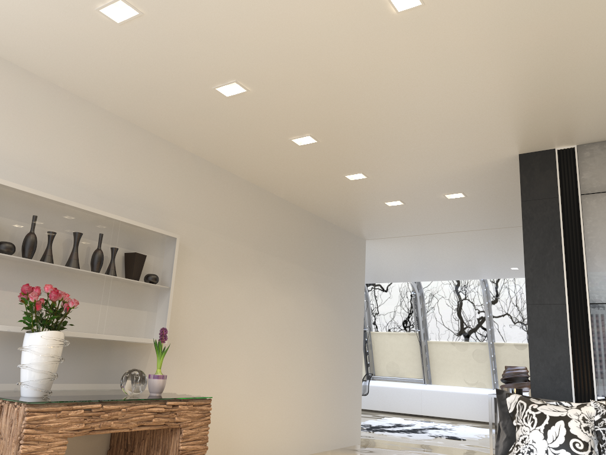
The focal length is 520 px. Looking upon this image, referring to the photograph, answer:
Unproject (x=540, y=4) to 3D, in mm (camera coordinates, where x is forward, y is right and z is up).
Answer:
(2736, 1236, 1162)

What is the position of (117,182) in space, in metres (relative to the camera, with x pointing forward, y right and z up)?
(4.23, -1.50, 0.36)

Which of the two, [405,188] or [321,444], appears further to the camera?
[321,444]

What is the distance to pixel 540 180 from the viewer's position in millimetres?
4437

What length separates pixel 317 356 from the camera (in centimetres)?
653

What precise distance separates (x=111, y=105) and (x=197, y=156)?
1.08 metres

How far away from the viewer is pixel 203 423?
3727 mm

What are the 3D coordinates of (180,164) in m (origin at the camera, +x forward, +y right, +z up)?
(4.84, -1.13, 0.58)

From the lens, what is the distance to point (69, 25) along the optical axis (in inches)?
124

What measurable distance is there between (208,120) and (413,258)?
18.7ft

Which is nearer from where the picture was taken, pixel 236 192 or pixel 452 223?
pixel 236 192

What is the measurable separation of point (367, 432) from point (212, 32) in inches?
286

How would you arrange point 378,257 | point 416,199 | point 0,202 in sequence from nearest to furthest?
point 0,202 < point 416,199 < point 378,257

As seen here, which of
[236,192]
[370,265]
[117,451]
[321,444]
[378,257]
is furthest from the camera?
[370,265]

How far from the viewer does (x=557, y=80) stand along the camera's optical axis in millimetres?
3427

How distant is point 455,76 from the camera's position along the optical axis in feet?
11.3

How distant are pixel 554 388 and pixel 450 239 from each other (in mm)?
3817

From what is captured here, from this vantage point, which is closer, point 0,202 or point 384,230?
point 0,202

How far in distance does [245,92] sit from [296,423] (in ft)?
12.9

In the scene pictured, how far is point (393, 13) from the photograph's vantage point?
9.43 ft

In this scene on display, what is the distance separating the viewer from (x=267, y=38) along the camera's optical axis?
3161 mm

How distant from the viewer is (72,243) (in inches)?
144

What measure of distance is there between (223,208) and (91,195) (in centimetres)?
151
